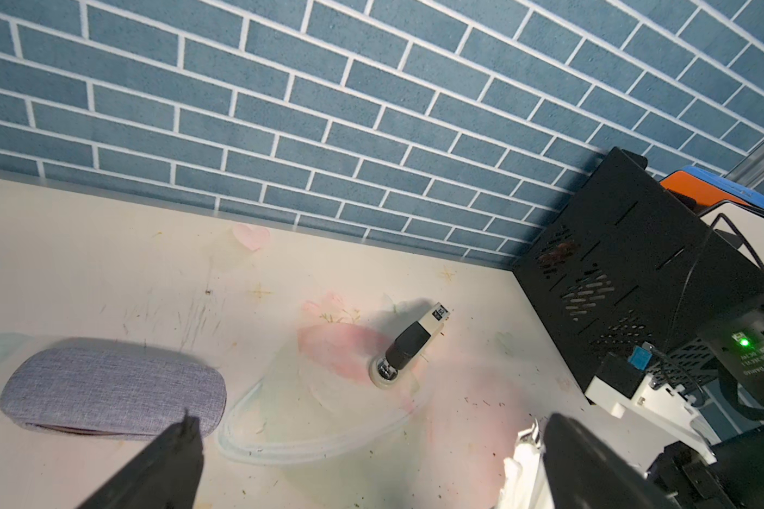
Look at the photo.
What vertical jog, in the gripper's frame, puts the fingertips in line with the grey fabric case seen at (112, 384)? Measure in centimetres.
Down 16.6 cm
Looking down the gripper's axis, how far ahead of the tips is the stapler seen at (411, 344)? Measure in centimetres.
Around 25.4 cm
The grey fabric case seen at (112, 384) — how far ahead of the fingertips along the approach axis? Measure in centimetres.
Around 15.2 cm
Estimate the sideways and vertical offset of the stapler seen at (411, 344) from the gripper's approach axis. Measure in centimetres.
Right 4.7 cm, down 22.5 cm
